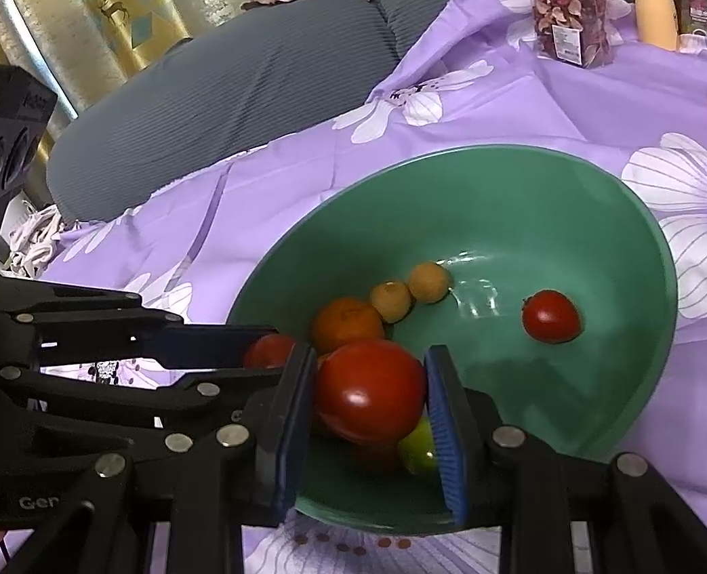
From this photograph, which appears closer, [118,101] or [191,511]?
[191,511]

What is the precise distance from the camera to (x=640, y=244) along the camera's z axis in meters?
0.144

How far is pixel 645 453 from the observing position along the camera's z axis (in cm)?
14.3

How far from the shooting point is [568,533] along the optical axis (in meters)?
0.052

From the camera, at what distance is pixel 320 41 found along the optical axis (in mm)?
550

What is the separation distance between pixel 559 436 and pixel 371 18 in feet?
1.959

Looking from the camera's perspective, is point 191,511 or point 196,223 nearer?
point 191,511

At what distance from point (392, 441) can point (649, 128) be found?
14.88 inches

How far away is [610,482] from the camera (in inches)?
2.46

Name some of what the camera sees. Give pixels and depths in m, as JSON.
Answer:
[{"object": "bowl", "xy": [508, 175], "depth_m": 0.219}]

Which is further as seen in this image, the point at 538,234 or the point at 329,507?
the point at 538,234

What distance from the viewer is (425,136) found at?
37.5 cm

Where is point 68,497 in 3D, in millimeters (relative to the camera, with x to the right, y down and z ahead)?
(-54, 41, 58)

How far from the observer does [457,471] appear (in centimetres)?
7.5

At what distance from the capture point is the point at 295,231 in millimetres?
241

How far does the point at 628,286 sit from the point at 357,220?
0.161 metres

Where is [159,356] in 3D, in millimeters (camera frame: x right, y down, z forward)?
(-76, 28, 149)

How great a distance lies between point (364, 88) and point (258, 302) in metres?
0.478
